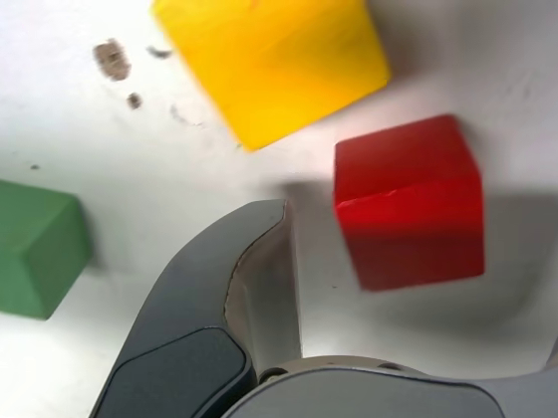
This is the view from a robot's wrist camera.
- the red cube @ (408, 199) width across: 4.0 centimetres.
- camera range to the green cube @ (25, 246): 14.7 centimetres.
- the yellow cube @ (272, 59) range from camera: 8.6 centimetres.
